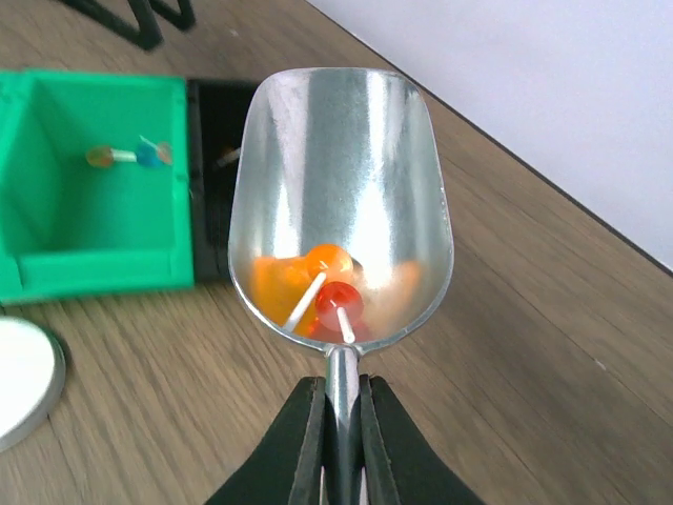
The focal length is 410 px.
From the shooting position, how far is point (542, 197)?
474 millimetres

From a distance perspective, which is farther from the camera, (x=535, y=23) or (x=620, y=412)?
(x=535, y=23)

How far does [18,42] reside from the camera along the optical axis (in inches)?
18.52

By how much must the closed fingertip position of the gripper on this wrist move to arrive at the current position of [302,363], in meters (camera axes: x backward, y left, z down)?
(-0.207, 0.025, 0.047)

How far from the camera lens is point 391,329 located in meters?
0.098

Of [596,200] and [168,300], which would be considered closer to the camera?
[168,300]

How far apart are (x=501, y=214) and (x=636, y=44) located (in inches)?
7.81

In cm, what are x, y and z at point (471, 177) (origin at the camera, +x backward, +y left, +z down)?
(-47.2, -15.8, -8.7)

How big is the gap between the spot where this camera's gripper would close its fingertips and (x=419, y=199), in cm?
5.9

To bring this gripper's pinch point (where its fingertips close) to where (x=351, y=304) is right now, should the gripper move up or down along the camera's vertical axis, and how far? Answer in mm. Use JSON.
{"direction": "up", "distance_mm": 21}

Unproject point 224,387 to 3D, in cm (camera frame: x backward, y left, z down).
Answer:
(-28.2, 7.6, 9.3)

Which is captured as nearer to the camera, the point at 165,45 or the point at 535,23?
the point at 535,23

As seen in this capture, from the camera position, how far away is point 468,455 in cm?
28.3

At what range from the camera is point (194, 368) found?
286 millimetres

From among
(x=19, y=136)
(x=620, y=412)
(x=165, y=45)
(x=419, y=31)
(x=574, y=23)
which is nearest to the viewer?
(x=19, y=136)

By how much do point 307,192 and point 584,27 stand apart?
44.4cm

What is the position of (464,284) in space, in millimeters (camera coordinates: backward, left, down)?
(-375, -119, 29)

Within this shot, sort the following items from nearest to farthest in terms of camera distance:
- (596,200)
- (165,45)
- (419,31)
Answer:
(596,200)
(165,45)
(419,31)

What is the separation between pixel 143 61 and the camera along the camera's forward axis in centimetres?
49.2

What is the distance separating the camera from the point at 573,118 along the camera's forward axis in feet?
1.508

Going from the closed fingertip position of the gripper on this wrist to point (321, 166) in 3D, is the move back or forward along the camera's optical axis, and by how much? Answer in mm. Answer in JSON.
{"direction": "forward", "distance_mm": 32}

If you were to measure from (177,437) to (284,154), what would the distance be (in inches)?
8.46

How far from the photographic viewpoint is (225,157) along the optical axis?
0.404 m

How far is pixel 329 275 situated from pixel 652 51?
0.447 meters

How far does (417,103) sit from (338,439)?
0.102 m

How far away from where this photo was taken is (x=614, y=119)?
1.406 feet

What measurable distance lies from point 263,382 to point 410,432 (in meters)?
0.240
